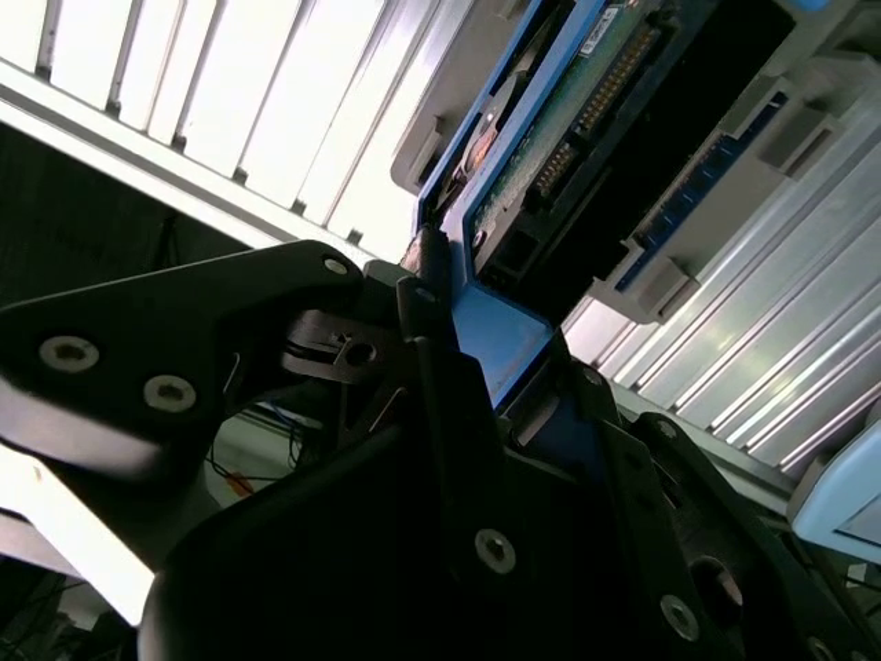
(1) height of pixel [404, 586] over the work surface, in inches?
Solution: 11.7
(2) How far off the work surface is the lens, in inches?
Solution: 13.2
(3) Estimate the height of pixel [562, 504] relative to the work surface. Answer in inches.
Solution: 10.8
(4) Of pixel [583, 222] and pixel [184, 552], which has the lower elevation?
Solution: pixel [583, 222]
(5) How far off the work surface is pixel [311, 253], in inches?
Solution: 9.2
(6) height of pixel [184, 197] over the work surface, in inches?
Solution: 0.0
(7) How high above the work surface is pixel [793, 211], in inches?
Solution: 0.0
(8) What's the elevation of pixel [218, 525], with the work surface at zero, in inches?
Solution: 11.6
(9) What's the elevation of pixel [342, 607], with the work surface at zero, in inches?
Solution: 11.9
